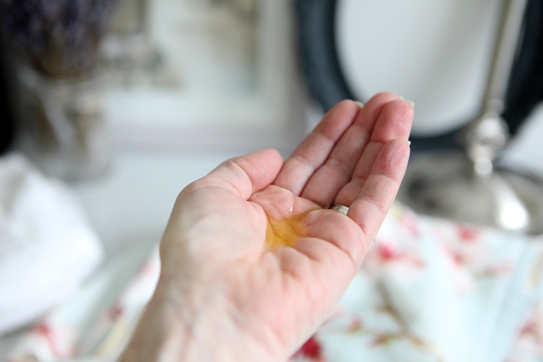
Operator: Give the 3D distance separating the glass vase located at <63, 124> and pixel <214, 264>. Report lengths in metres.
Robot: 0.386 m
Operator: Could you estimate how far the glass vase is from the camera? Report lengths in metres.
Robot: 0.754 m
Operator: How far away does pixel <214, 264> sit from the point where this was shot? Report lengths in metres.
Robot: 0.416 m
Operator: Taking 0.7 m as the threshold, is the golden oil drop beyond it from the camera?
Robot: no
Operator: What's the length of the vector from the golden oil drop located at <285, 232> to pixel <49, 125>? Report lengths in metres.
Robot: 0.383 m
Operator: I want to know how far pixel <174, 104> is from pixel <487, 202>. Report lengths in metres.
Robot: 0.313 m
Operator: the depth at pixel <49, 125>? Report lengths in metres.
Robot: 0.761 m
